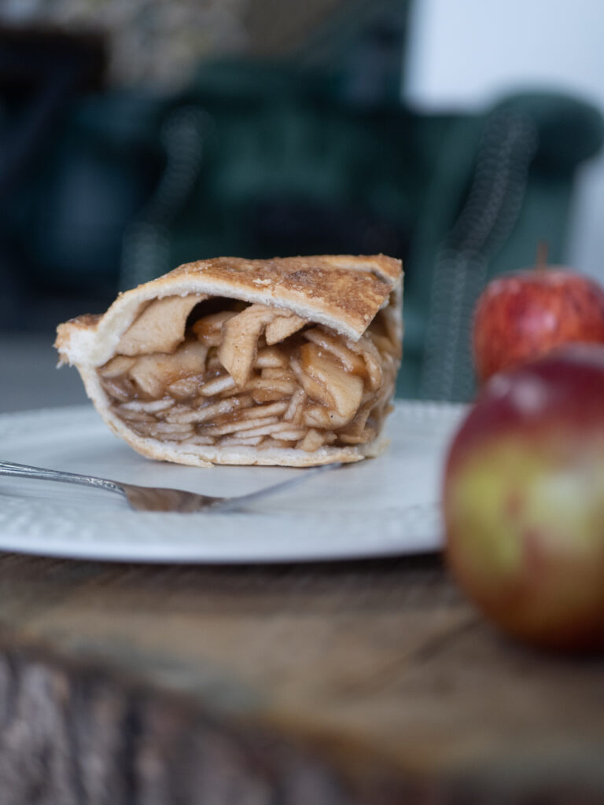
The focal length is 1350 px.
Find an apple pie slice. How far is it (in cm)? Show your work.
Position in the image: (246, 361)
Edges: (63, 361), (399, 348)
Apparent size = sqrt((399 - 63)^2 + (361 - 348)^2) = 336 px
True size ≈ 11.5 cm
Depth = focal length * true size / apparent size = 1350 * 11.5 / 336 = 46.2 cm
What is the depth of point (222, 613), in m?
0.29
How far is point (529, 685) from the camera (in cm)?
26.7
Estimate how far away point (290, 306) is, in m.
0.45
